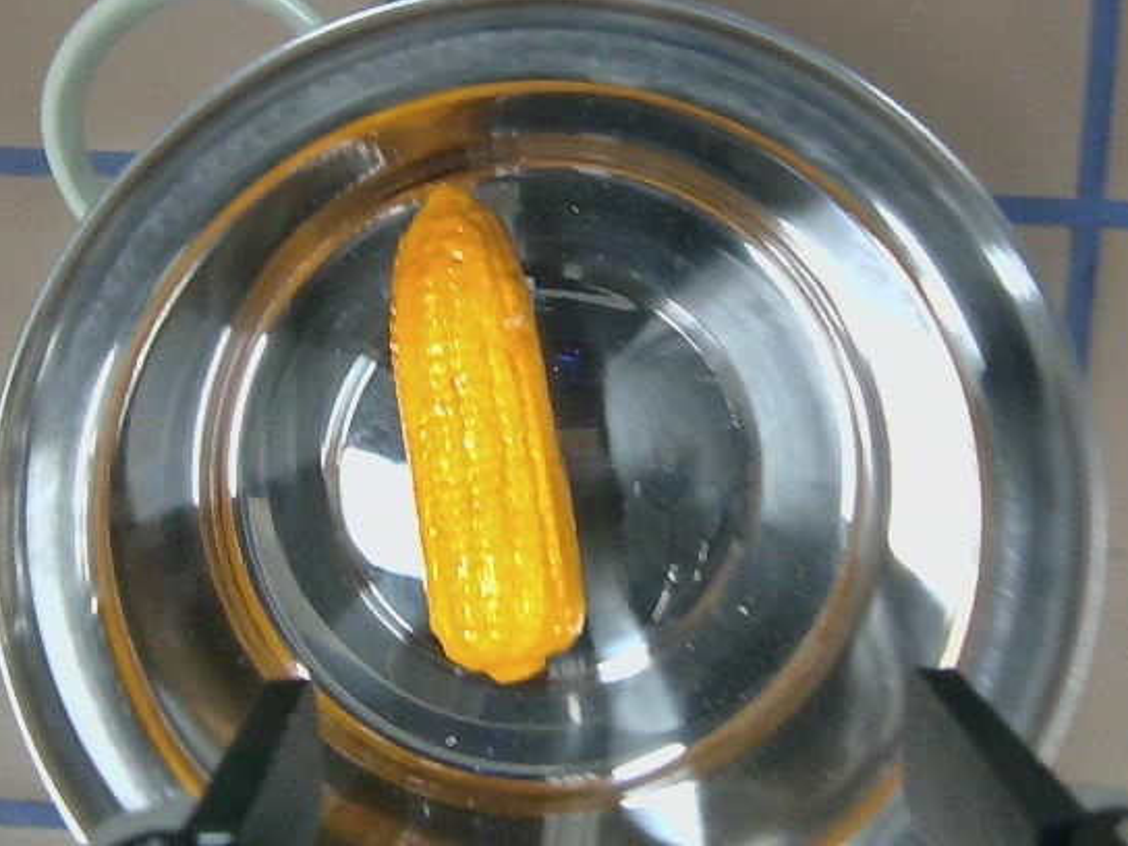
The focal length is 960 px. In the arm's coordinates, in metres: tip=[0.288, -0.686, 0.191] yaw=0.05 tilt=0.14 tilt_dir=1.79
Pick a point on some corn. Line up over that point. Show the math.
Corn: at (471, 378)
Where the gripper would land: (586, 560)
Gap right in the picture ≈ -0.031 m
Gap up in the picture ≈ 0.053 m
Picture right, in the arm's axes = (cos(yaw), sin(yaw)) = (cos(0.05), sin(0.05)) = (0.999, 0.050)
Picture up, in the arm's axes = (-sin(yaw), cos(yaw)) = (-0.050, 0.999)
Move = gap right * picture right + gap up * picture up = -0.031 * (0.999, 0.050) + 0.053 * (-0.050, 0.999) = (-0.034, 0.051) m
New position = tip + move = (0.288, -0.686) + (-0.034, 0.051) = (0.254, -0.635) m
Distance to move = sqrt((-0.034)^2 + 0.051^2) = 0.061 m
Lined up before the move (within 0.02 m)? 0.061 >= 0.02, so no
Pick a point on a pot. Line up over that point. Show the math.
Pot: at (826, 430)
Where the gripper would land: (586, 560)
Gap right in the picture ≈ 0.072 m
Gap up in the picture ≈ 0.034 m
Picture right, in the arm's axes = (cos(yaw), sin(yaw)) = (cos(0.05), sin(0.05)) = (0.999, 0.050)
Picture up, in the arm's axes = (-sin(yaw), cos(yaw)) = (-0.050, 0.999)
Move = gap right * picture right + gap up * picture up = 0.072 * (0.999, 0.050) + 0.034 * (-0.050, 0.999) = (0.070, 0.038) m
New position = tip + move = (0.288, -0.686) + (0.070, 0.038) = (0.358, -0.648) m
Distance to move = sqrt(0.070^2 + 0.038^2) = 0.080 m
Lined up before the move (within 0.02 m)? 0.080 >= 0.02, so no
